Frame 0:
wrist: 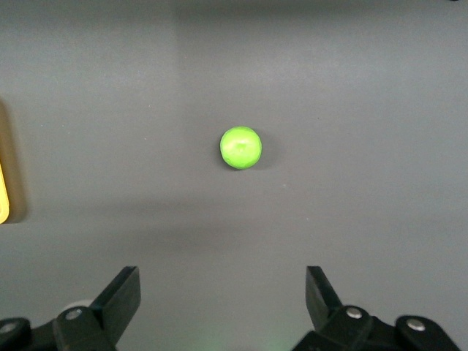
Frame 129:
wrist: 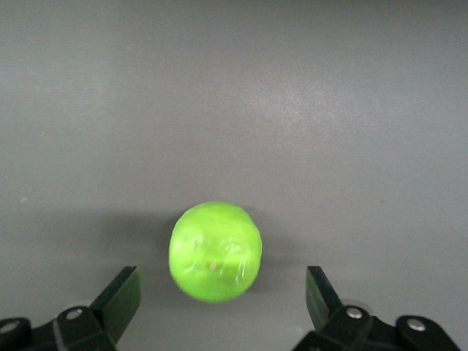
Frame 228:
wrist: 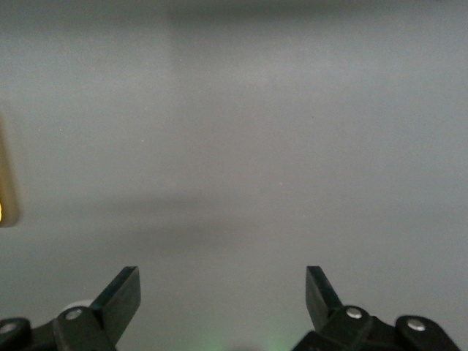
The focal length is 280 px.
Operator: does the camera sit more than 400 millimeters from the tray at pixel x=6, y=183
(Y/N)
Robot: Y
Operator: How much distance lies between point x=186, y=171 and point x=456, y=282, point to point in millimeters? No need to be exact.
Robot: 653 millimeters
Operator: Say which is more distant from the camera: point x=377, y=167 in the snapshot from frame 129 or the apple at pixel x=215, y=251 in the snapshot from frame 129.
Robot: point x=377, y=167 in the snapshot from frame 129
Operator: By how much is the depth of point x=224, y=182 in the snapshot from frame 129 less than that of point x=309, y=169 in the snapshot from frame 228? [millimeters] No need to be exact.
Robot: 317 millimeters
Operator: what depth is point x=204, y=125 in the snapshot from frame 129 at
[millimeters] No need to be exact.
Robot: 261 millimeters
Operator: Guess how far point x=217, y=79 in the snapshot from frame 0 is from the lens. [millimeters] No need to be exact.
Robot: 535 millimeters
